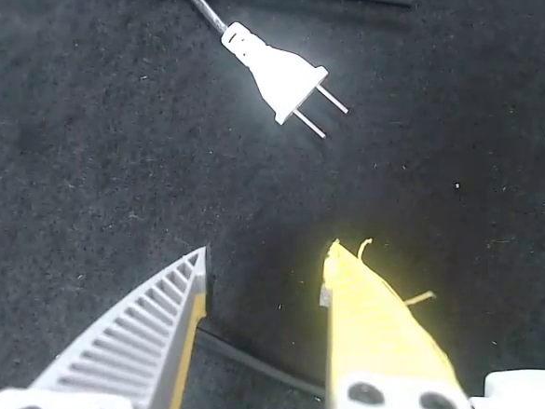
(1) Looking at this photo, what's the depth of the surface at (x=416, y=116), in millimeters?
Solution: 173 mm
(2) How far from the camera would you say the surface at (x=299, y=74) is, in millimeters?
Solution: 167 mm
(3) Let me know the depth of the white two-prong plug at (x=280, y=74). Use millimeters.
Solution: 167 mm
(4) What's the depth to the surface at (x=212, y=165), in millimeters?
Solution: 165 mm
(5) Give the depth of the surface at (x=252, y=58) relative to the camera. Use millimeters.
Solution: 169 mm
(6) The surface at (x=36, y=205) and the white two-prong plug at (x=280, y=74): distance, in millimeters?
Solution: 107 mm
